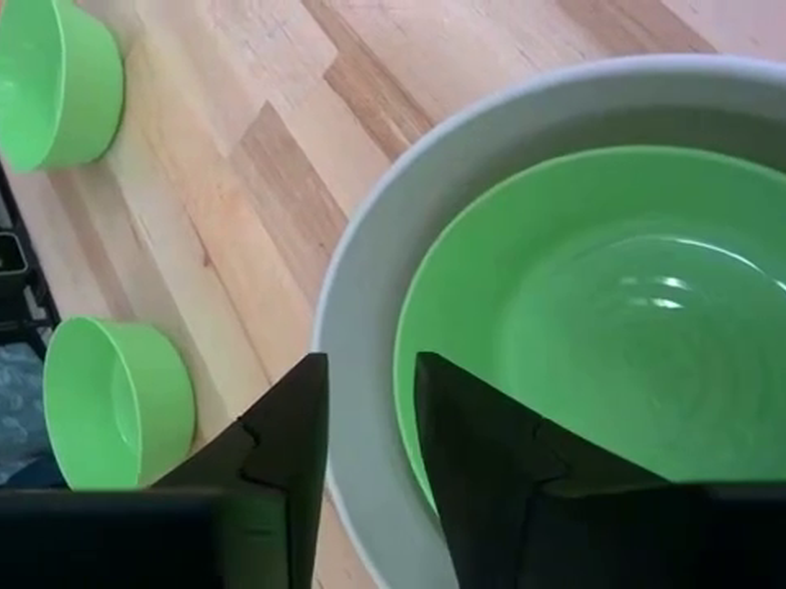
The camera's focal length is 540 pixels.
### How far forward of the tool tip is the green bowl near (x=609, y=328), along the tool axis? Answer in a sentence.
Depth-wise, along the approach, the green bowl near (x=609, y=328) lies in front of the fingers by 5.5cm.

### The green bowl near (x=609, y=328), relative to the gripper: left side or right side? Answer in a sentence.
Measured against the claw, the green bowl near (x=609, y=328) lies right.

